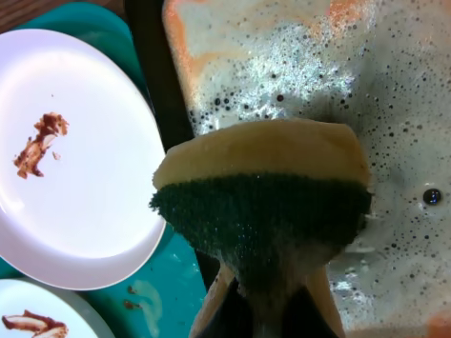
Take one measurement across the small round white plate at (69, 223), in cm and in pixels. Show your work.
Real size ≈ 18.8 cm
Edges: (64, 34), (64, 288)
Apparent size = 288 − 34 = 254 px
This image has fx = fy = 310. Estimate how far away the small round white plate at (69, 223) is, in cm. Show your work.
Depth = focal length × real size / apparent size = 310 × 18.8 / 254 = 22.9 cm
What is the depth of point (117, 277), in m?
0.233
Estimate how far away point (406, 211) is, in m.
0.185
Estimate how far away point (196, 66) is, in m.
0.190
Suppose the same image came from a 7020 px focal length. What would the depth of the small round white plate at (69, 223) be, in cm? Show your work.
Depth = focal length × real size / apparent size = 7020 × 18.8 / 254 = 519.6 cm
